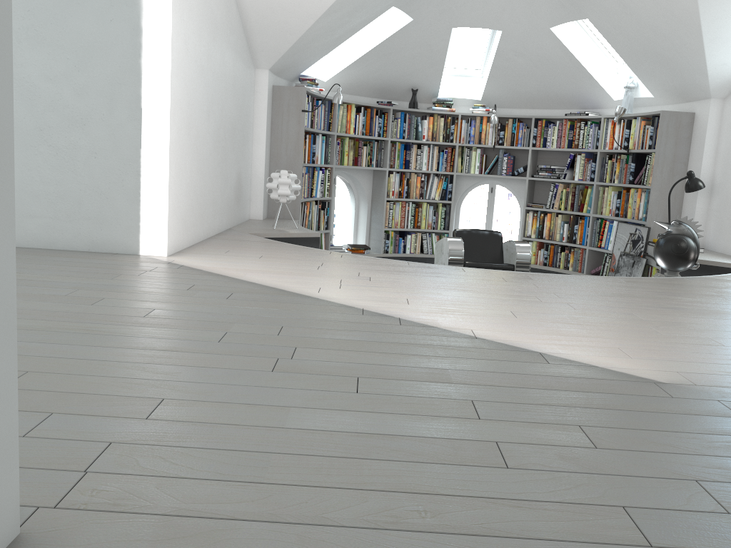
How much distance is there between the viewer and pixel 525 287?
354 centimetres

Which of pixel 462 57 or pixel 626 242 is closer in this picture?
pixel 626 242

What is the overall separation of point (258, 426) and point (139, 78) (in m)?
2.80

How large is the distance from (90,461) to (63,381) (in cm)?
50

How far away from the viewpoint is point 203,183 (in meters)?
4.54

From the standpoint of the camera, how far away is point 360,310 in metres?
2.75

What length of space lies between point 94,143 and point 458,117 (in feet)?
17.8

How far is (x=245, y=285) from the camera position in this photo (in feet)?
10.2

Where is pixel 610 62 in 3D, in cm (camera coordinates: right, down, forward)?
(285, -224, 735)

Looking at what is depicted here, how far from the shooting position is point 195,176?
4.33 m

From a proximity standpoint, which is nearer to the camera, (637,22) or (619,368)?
(619,368)

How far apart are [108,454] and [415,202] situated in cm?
751

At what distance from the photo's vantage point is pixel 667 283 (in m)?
4.01

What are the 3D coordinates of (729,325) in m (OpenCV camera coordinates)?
(1.69, 0.32, 2.93)

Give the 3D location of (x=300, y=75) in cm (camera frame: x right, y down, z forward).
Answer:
(-72, -199, 703)

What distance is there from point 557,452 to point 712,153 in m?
5.84

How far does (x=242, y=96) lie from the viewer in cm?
565

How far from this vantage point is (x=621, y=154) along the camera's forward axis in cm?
727

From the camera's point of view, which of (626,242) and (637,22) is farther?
(626,242)

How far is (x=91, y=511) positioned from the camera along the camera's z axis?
43.5 inches

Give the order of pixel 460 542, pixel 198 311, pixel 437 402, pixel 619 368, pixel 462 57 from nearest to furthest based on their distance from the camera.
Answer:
pixel 460 542 < pixel 437 402 < pixel 619 368 < pixel 198 311 < pixel 462 57

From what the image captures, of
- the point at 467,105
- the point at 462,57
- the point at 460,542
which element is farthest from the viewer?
the point at 462,57

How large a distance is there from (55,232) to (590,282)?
3.26 m
